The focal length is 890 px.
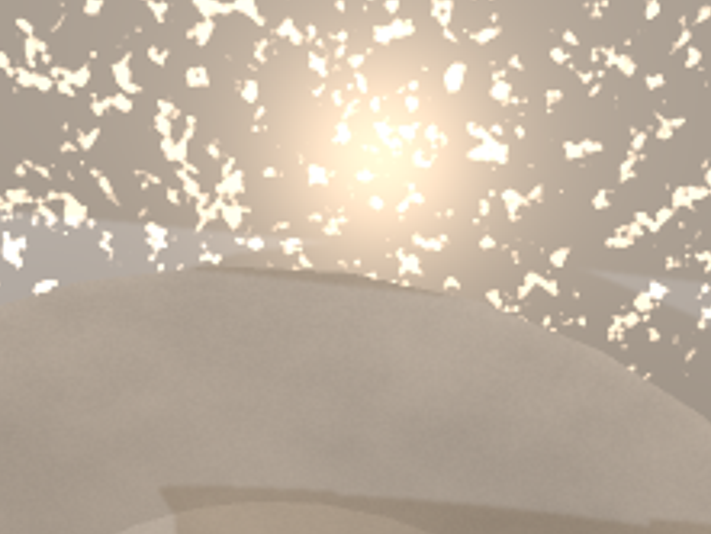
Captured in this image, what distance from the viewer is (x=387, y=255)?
0.530 feet

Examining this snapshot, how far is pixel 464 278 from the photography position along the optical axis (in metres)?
0.16

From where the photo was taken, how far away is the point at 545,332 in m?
0.14

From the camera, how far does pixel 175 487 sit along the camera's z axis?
17.0cm

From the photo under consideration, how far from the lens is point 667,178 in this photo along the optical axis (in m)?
0.15

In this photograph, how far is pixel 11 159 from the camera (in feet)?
0.53

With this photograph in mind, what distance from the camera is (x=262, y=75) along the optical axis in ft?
0.51

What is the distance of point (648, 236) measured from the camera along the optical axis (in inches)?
6.22
